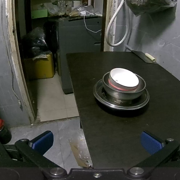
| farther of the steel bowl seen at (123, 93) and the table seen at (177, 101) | The table. |
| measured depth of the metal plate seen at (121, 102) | 36.0 centimeters. |
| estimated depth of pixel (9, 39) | 80.3 centimeters. |
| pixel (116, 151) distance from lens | 26.9 centimeters. |
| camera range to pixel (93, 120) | 34.4 centimeters. |
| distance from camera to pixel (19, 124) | 121.4 centimeters. |
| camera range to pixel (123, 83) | 36.2 centimeters. |
